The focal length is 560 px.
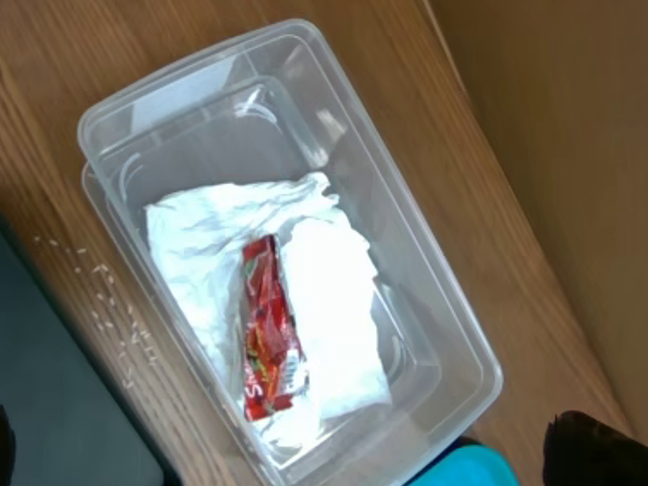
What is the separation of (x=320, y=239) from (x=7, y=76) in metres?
0.27

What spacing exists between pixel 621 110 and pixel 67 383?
1.565ft

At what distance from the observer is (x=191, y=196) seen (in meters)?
0.43

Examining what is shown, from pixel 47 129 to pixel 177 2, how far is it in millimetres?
154

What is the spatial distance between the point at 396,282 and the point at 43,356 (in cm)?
28.9

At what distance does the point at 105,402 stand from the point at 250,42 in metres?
0.28

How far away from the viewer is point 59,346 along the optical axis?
1.306 feet

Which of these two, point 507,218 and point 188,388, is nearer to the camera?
point 188,388

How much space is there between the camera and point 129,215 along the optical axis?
41.5cm

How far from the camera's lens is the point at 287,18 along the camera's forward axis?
1.638 feet

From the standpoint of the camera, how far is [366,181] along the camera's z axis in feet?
1.45

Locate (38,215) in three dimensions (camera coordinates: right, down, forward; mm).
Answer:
(-214, -21, 403)

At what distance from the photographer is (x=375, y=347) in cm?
48.6

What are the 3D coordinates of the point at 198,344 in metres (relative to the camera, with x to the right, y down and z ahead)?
(-0.090, 0.072, 0.395)

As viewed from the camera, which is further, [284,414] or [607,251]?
[607,251]

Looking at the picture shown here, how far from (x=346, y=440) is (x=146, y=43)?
0.37 m

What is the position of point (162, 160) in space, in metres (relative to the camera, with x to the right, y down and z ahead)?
(-0.130, -0.066, 0.439)

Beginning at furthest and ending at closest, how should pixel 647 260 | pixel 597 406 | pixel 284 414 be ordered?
pixel 597 406
pixel 647 260
pixel 284 414

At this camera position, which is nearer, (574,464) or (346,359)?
(574,464)

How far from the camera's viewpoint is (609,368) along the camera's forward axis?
23.90 inches

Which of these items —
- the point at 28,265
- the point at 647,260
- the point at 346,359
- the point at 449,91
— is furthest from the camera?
the point at 449,91

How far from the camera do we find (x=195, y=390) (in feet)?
1.44

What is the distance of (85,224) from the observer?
416mm
